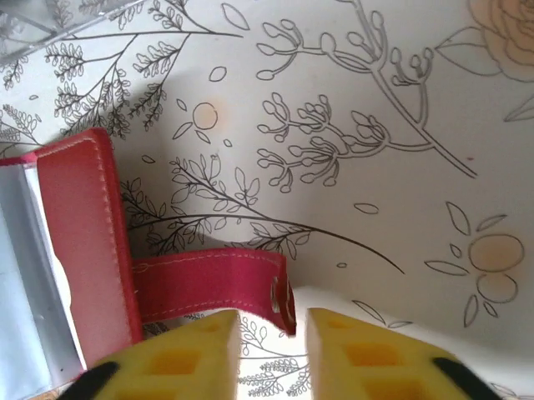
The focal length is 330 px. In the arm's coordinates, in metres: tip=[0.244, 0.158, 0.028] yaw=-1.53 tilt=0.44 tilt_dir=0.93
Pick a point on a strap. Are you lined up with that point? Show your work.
Strap: at (177, 285)
Spot straight below the gripper: (283, 308)
Error right in the picture: about -0.039 m
Error up in the picture: about 0.003 m
Picture right, in the arm's axes = (cos(yaw), sin(yaw)) = (cos(-1.53), sin(-1.53)) = (0.041, -0.999)
Picture up, in the arm's axes = (-sin(yaw), cos(yaw)) = (0.999, 0.041)
Move = error right * picture right + error up * picture up = -0.039 * (0.041, -0.999) + 0.003 * (0.999, 0.041) = (0.001, 0.039) m
Target = tip + move = (0.244, 0.158) + (0.001, 0.039) = (0.245, 0.197) m
Distance to move = sqrt(0.001^2 + 0.039^2) = 0.039 m
Lined up (within 0.02 m)? 0.039 >= 0.02, so no
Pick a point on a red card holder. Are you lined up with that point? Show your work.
Red card holder: at (119, 295)
Spot straight below the gripper: (283, 308)
Error right in the picture: about -0.046 m
Error up in the picture: about 0.006 m
Picture right, in the arm's axes = (cos(yaw), sin(yaw)) = (cos(-1.53), sin(-1.53)) = (0.041, -0.999)
Picture up, in the arm's axes = (-sin(yaw), cos(yaw)) = (0.999, 0.041)
Move = error right * picture right + error up * picture up = -0.046 * (0.041, -0.999) + 0.006 * (0.999, 0.041) = (0.004, 0.046) m
Target = tip + move = (0.244, 0.158) + (0.004, 0.046) = (0.248, 0.204) m
Distance to move = sqrt(0.004^2 + 0.046^2) = 0.046 m
Lined up (within 0.02 m)? 0.046 >= 0.02, so no
